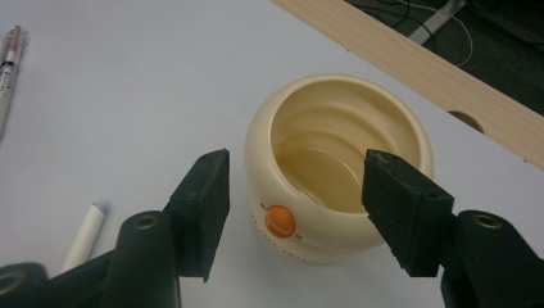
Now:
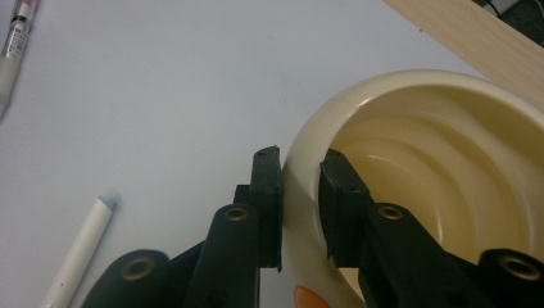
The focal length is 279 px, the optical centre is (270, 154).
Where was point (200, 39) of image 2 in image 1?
[170, 69]
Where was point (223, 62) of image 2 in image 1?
[191, 86]
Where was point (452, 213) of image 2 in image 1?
hidden
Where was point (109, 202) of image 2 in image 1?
[102, 207]
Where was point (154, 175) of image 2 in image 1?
[139, 181]
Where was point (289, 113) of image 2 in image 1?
[248, 122]
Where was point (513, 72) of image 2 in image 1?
[422, 77]
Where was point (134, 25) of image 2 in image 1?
[111, 61]
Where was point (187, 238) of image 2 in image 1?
hidden
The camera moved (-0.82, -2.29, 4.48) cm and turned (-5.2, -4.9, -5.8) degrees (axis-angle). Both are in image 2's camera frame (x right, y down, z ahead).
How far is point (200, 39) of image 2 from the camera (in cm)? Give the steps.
Match in image 1: (170, 69)
Lens distortion: small
With the camera's turn undone = (170, 69) rotated by (5.2, 4.9, 5.8) degrees = (204, 34)
Shift in y = 34 − 39 = -5 px, too small to triangulate
Depth ≈ 23.5 cm
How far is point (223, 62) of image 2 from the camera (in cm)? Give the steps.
Match in image 1: (191, 86)
Lens distortion: small
With the camera's turn undone = (191, 86) rotated by (5.2, 4.9, 5.8) degrees = (223, 54)
Shift in y = 54 − 62 = -8 px, too small to triangulate
Depth ≈ 22.7 cm
